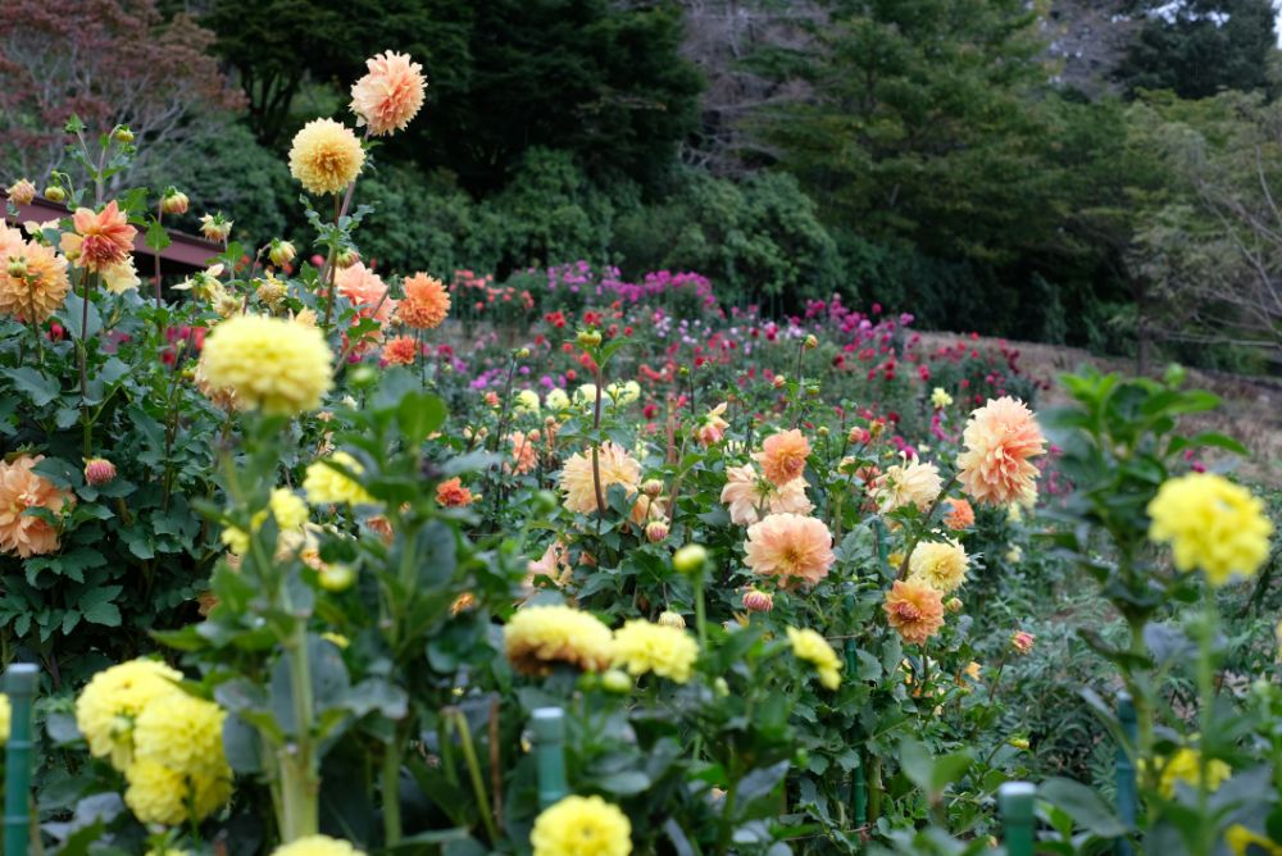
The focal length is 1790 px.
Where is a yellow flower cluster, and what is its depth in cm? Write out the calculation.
Location: (157, 741)
Opposite edges: (104, 672), (212, 813)
Size in pixels = sqrt((212 - 104)**2 + (813 - 672)**2) = 178 px
Actual size ~ 15.0 cm
Distance from the camera = focal length * actual size / size in pixels = 1790 * 15.0 / 178 = 150.8 cm
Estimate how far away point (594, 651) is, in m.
1.518
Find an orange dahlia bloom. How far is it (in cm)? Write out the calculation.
Location: (1000, 452)
Opposite edges: (994, 504), (1008, 396)
Size in pixels = sqrt((1008 - 994)**2 + (504 - 396)**2) = 109 px
Actual size ~ 13.9 cm
Distance from the camera = focal length * actual size / size in pixels = 1790 * 13.9 / 109 = 228.3 cm
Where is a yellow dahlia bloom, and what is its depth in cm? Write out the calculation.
Location: (268, 364)
Opposite edges: (204, 349), (332, 379)
Size in pixels = sqrt((332 - 204)**2 + (379 - 349)**2) = 131 px
Actual size ~ 10.1 cm
Distance from the camera = focal length * actual size / size in pixels = 1790 * 10.1 / 131 = 138.0 cm
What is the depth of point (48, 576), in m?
2.465
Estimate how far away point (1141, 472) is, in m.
1.497
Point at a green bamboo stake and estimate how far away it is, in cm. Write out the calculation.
Location: (550, 754)
Opposite edges: (548, 707), (551, 804)
Size in pixels = sqrt((551 - 548)**2 + (804 - 707)**2) = 97 px
Actual size ~ 7.7 cm
Distance from the camera = focal length * actual size / size in pixels = 1790 * 7.7 / 97 = 142.1 cm
